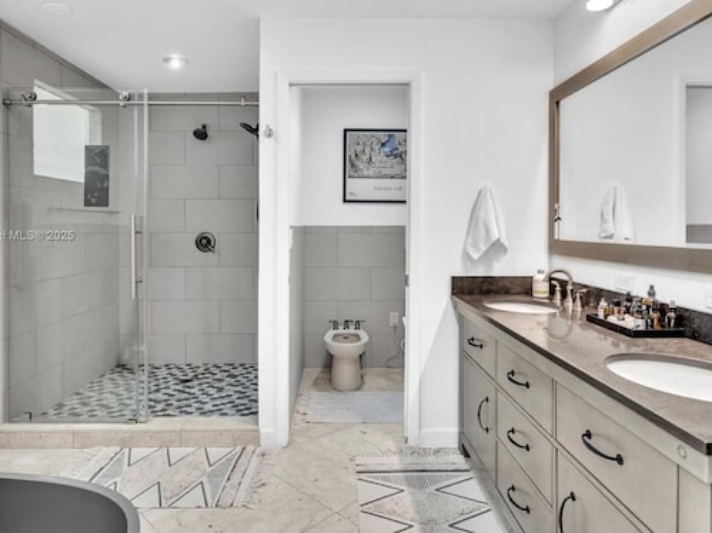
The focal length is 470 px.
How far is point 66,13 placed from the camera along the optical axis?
2.44m

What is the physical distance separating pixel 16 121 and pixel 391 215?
2635mm

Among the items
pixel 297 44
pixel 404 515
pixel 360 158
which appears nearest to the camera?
pixel 404 515

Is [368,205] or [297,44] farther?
[368,205]

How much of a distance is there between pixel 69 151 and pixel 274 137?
4.17ft

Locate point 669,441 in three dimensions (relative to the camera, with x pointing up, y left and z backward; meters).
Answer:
(-0.34, -0.61, -0.96)

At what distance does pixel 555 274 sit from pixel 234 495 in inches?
77.3

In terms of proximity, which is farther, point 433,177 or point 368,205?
point 368,205

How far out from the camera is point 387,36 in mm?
2561

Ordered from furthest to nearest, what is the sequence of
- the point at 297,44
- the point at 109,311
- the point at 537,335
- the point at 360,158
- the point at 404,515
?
the point at 360,158 > the point at 109,311 > the point at 297,44 > the point at 404,515 > the point at 537,335

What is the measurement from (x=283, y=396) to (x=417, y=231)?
1195 millimetres

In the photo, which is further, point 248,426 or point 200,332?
point 200,332

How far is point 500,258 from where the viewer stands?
2.70 meters

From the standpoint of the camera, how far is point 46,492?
125 centimetres

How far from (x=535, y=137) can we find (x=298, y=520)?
7.45 ft

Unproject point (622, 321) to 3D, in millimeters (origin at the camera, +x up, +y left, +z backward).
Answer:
(-200, -990, -1798)

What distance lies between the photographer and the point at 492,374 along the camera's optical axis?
6.90 feet

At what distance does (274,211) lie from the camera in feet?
8.50

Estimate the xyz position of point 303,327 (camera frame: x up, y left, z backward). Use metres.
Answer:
(-0.51, 0.45, -4.08)

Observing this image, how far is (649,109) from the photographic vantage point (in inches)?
73.4

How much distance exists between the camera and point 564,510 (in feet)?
4.73

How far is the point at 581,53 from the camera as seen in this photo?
7.70ft

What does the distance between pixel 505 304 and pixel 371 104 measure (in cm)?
218
